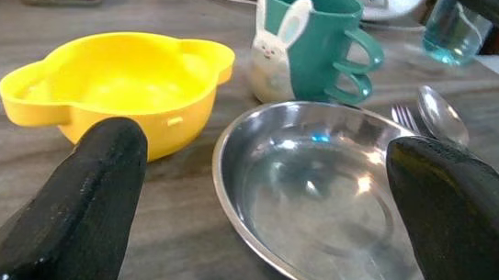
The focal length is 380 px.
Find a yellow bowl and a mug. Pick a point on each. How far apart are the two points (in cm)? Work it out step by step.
Yellow bowl: at (154, 80), depth: about 28.4 cm
Mug: at (308, 21), depth: about 25.9 cm
Difference across the image: about 11.8 cm
Depth difference = 28.4 - 25.9 = 2.5 cm
Total distance = sqrt(difference across the image^2 + depth difference^2) = sqrt(11.8^2 + 2.5^2) = 12.1 cm
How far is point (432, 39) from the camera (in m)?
0.484
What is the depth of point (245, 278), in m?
0.192
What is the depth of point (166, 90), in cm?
28.3
